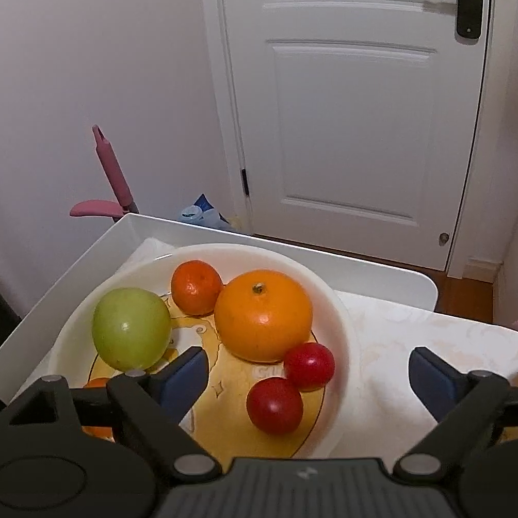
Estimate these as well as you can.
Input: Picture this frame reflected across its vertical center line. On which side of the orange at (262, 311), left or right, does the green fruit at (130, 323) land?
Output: right
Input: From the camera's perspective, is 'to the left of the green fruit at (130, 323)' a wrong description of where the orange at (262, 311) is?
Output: yes
